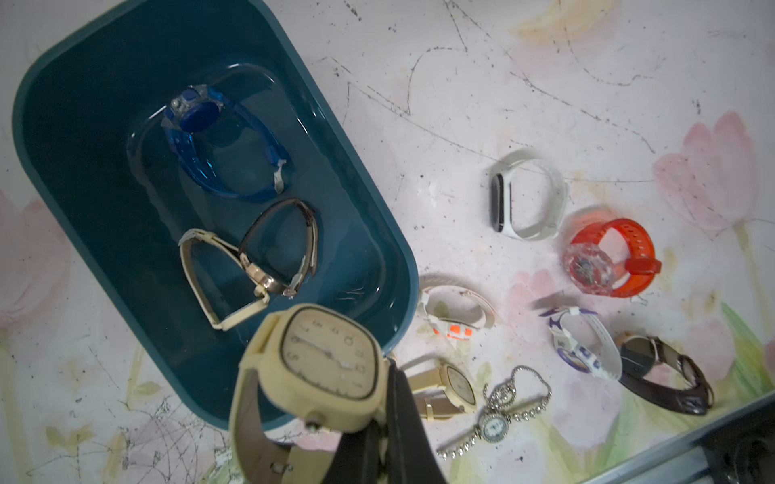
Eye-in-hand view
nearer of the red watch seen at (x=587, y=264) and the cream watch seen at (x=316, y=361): cream watch
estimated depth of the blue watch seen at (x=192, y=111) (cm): 18.7
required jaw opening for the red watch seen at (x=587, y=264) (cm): 7.6
